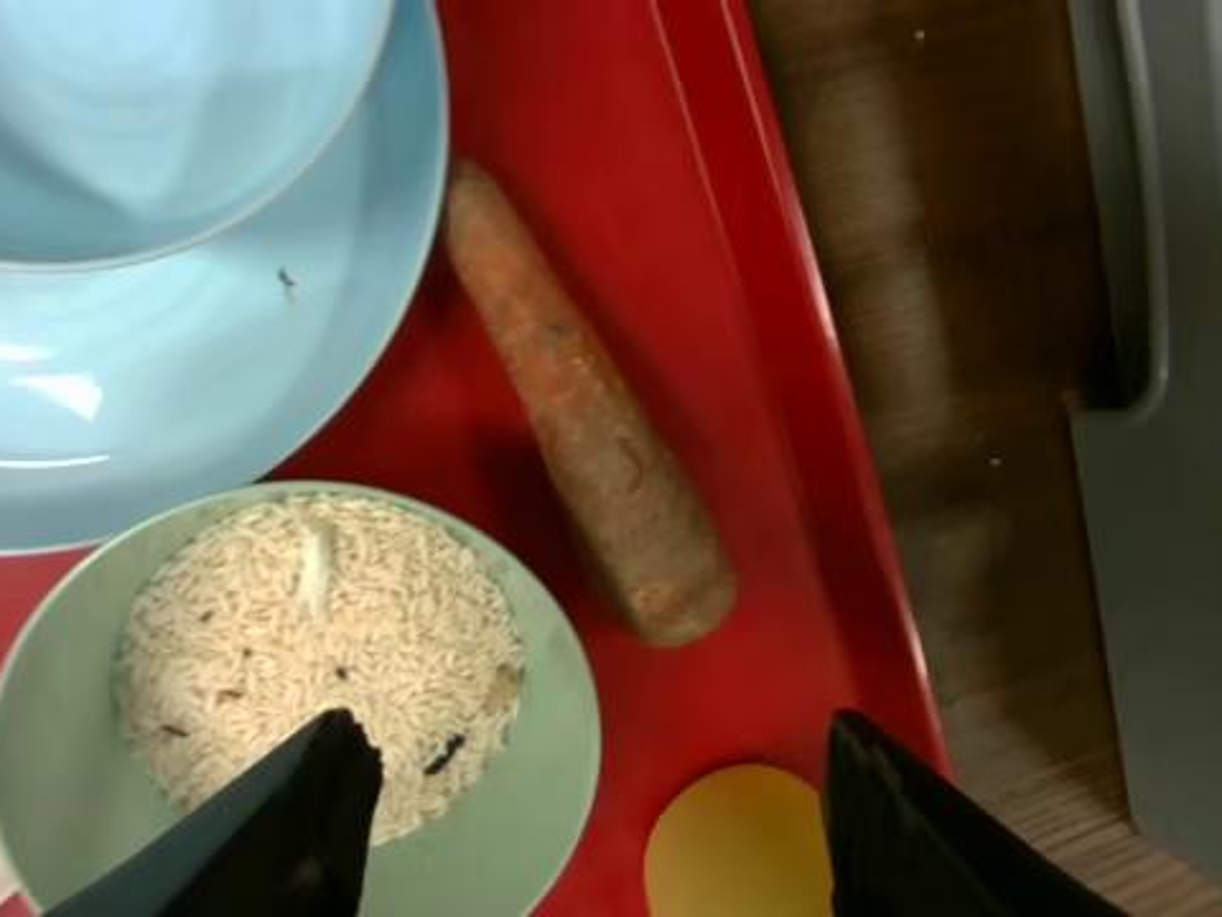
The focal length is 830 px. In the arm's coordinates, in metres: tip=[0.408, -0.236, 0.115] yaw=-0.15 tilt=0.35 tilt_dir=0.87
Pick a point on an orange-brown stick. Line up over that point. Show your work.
Orange-brown stick: at (645, 531)
Spot straight below the gripper: (508, 517)
Error right in the image ≈ 0.029 m
Error up in the image ≈ 0.003 m
Image right, in the arm's axes = (cos(yaw), sin(yaw)) = (cos(-0.15), sin(-0.15)) = (0.989, -0.149)
Image up, in the arm's axes = (-sin(yaw), cos(yaw)) = (0.149, 0.989)
Move = error right · image right + error up · image up = 0.029 · (0.989, -0.149) + 0.003 · (0.149, 0.989) = (0.029, -0.001) m
Target = tip + move = (0.408, -0.236) + (0.029, -0.001) = (0.437, -0.237) m
Length of the move = √(0.029² + (-0.001)²) = 0.029 m
Already lined up (within 0.02 m)? 0.029 ≥ 0.02, so no
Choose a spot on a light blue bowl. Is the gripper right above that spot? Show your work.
Light blue bowl: at (29, 131)
Spot straight below the gripper: (508, 517)
Error right in the image ≈ -0.101 m
Error up in the image ≈ 0.088 m
Image right, in the arm's axes = (cos(yaw), sin(yaw)) = (cos(-0.15), sin(-0.15)) = (0.989, -0.149)
Image up, in the arm's axes = (-sin(yaw), cos(yaw)) = (0.149, 0.989)
Move = error right · image right + error up · image up = -0.101 · (0.989, -0.149) + 0.088 · (0.149, 0.989) = (-0.087, 0.102) m
Target = tip + move = (0.408, -0.236) + (-0.087, 0.102) = (0.321, -0.134) m
Length of the move = √((-0.087)² + 0.102²) = 0.134 m
Lined up (within 0.02 m)? 0.134 ≥ 0.02, so no
